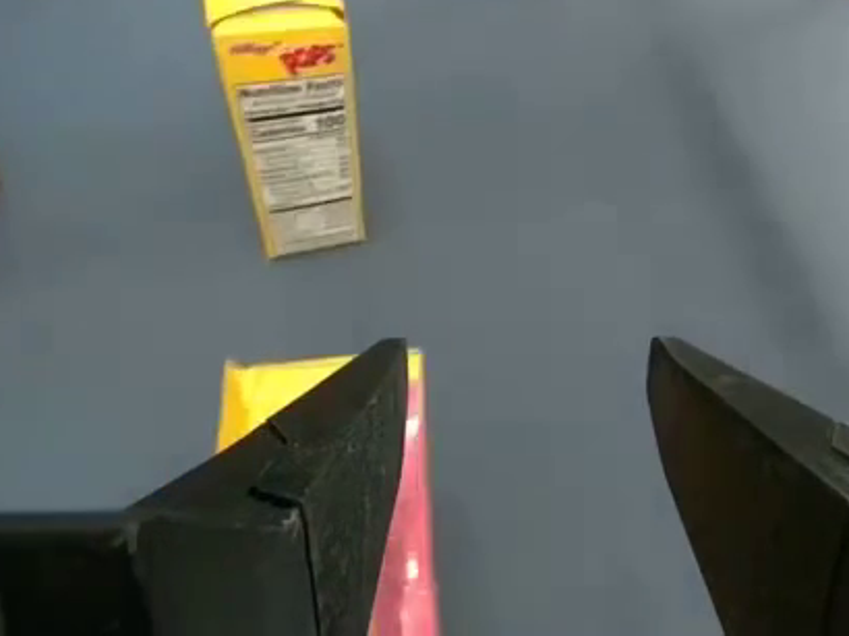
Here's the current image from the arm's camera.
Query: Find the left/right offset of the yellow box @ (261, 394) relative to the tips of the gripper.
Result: 2.2 inches to the left
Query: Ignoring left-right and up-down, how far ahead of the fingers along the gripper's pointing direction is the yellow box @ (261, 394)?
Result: 1.0 inches
